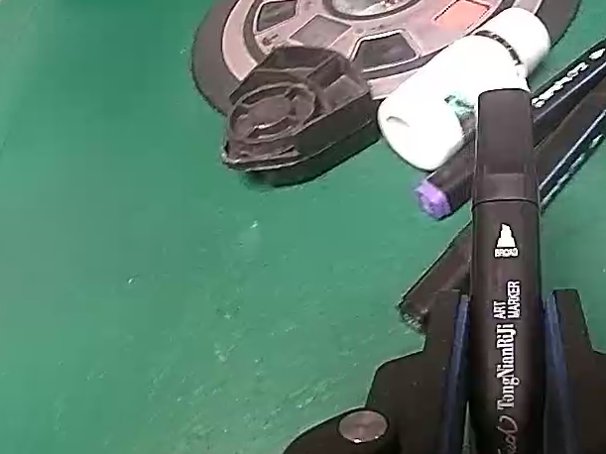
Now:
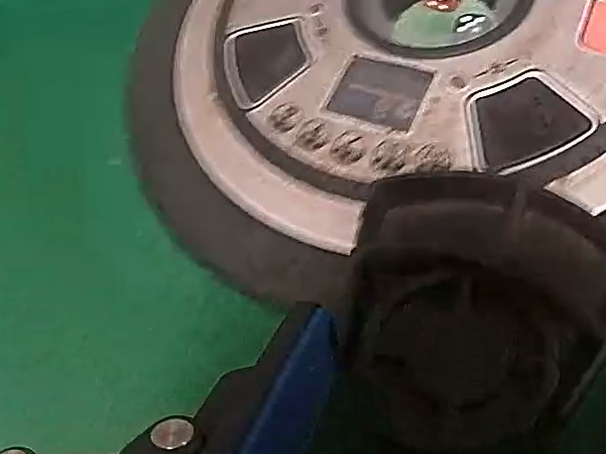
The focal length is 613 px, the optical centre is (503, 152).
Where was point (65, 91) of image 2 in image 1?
[169, 18]
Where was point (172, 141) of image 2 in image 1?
[213, 44]
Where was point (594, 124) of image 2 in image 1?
[416, 56]
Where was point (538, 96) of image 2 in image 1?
[395, 42]
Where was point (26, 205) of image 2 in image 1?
[127, 66]
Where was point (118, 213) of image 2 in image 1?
[173, 72]
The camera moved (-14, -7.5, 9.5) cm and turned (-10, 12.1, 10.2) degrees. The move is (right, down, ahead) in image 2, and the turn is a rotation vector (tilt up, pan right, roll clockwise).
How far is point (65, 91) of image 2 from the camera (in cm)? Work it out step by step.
Match in image 1: (169, 18)
Lens distortion: too large to triangulate
Estimated depth ≈ 19.0 cm
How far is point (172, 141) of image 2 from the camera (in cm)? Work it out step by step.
Match in image 1: (213, 44)
Lens distortion: too large to triangulate
Estimated depth ≈ 17.5 cm
